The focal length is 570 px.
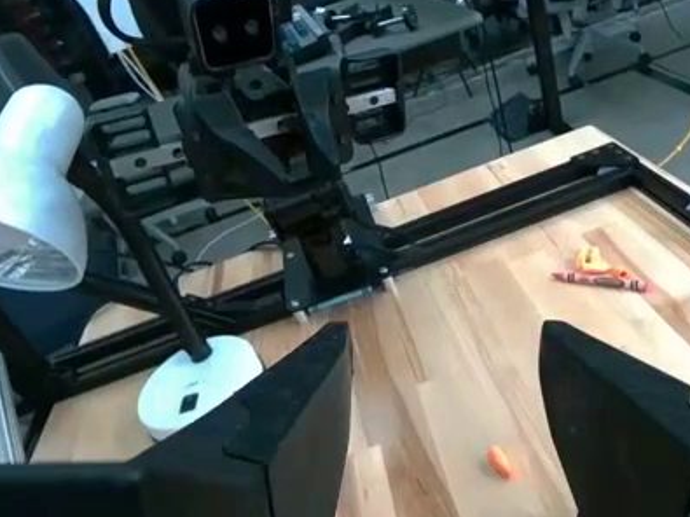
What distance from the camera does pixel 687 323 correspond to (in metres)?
0.454

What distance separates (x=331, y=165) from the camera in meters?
0.288

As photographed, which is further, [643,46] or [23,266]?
[643,46]

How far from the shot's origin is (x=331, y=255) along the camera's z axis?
63.7 centimetres

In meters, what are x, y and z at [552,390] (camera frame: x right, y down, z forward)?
(0.036, 0.023, 0.094)

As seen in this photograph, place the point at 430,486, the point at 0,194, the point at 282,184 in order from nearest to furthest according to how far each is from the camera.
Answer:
1. the point at 282,184
2. the point at 0,194
3. the point at 430,486

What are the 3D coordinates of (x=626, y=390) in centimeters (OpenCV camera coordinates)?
(3.7, 1.7, 7.2)

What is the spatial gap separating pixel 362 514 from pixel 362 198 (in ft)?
1.486

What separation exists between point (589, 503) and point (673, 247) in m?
0.540

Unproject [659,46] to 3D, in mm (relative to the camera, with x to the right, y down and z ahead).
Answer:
(1787, -1209, 3016)

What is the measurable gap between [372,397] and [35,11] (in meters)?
3.430

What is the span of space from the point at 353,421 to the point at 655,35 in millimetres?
3556

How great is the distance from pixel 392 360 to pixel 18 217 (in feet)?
1.078

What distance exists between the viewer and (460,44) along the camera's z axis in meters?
0.967

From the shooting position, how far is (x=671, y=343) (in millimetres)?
446

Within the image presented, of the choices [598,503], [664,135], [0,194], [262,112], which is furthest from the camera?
[664,135]

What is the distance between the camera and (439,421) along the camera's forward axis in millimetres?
469

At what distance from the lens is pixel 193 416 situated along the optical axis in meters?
0.537

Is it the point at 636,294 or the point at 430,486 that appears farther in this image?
the point at 636,294

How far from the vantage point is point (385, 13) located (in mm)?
1030

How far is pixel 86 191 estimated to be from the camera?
1.638ft

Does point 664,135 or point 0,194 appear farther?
point 664,135

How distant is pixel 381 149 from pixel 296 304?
8.461ft
